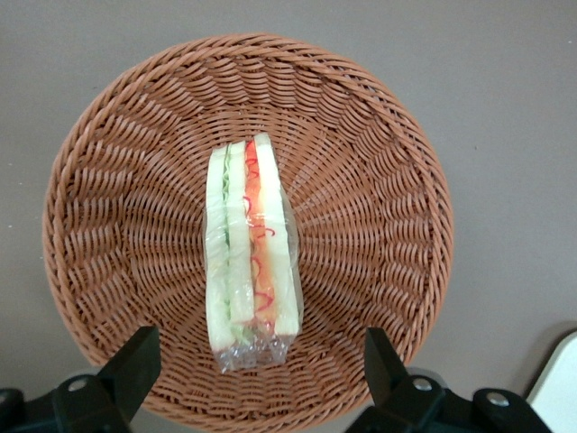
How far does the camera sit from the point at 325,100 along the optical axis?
0.257 metres

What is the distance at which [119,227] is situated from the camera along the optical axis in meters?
0.287

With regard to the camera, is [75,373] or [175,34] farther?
[75,373]

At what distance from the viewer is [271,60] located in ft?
0.776

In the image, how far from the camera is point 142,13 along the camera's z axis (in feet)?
0.910

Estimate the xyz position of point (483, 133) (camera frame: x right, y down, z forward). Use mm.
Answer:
(164, -75, 296)

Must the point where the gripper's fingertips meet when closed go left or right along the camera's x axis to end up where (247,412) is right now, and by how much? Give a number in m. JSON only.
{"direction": "left", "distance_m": 0.022}

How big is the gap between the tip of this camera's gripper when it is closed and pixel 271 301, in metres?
0.023

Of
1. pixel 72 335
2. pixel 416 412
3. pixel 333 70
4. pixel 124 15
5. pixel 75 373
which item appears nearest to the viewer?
pixel 416 412

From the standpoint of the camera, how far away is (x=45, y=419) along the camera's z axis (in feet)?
0.319

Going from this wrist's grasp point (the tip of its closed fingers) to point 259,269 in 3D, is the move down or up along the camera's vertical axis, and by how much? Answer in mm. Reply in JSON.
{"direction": "up", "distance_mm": 26}

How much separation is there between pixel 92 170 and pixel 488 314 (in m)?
0.353

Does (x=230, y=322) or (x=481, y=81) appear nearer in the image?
(x=230, y=322)

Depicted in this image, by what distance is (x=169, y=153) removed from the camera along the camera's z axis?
281mm

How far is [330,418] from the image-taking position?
265mm

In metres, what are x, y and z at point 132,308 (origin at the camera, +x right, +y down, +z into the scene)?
(-0.132, 0.072, 0.290)

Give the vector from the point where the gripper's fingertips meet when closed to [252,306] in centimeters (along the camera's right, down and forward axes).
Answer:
(-0.8, -0.8, 2.0)

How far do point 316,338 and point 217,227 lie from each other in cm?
14.7

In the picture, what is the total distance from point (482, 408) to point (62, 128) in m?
0.334

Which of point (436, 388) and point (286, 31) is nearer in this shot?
point (436, 388)

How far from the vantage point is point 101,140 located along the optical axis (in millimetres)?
245

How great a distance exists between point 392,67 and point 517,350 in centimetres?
28.1

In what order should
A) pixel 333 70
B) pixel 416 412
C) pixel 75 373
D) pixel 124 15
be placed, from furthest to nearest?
pixel 75 373 → pixel 124 15 → pixel 333 70 → pixel 416 412

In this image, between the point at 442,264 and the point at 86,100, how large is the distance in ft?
1.008

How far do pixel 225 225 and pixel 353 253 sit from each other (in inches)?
4.83

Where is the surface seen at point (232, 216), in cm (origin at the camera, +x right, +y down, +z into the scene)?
(-3.6, -0.3, 21.4)

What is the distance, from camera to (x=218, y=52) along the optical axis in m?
0.227
